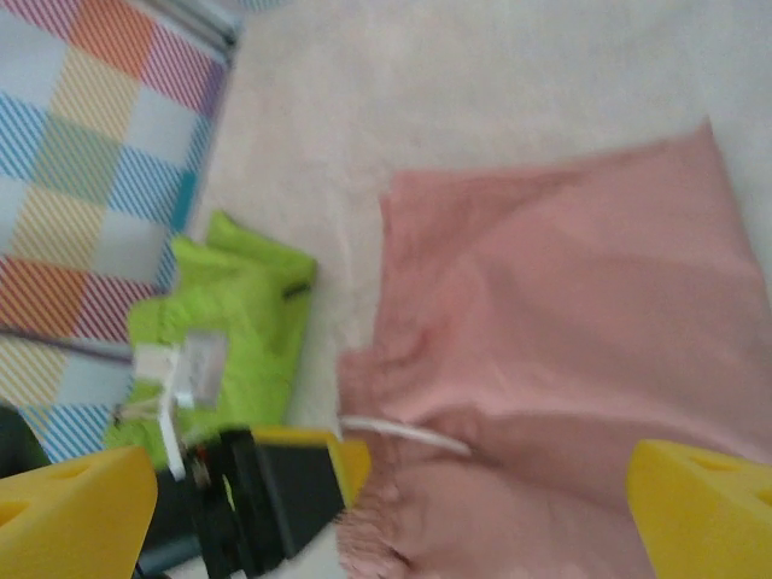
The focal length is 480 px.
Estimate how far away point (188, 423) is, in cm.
49.1
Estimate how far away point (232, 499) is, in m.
0.239
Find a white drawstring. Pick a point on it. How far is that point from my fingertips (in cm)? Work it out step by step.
Where the fingertips would meet: at (387, 469), depth: about 9.3 cm
White drawstring: at (355, 422), depth: about 30.2 cm
Ahead = object depth - fingertip depth = 30.2 - 9.3 = 20.9 cm
Right of the fingertips: about -1.8 cm
Down from the fingertips: about 4.9 cm
Distance = sqrt(ahead^2 + right^2 + down^2) = sqrt(20.9^2 + (-1.8)^2 + 4.9^2) = 21.5 cm
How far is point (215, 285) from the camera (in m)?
0.500
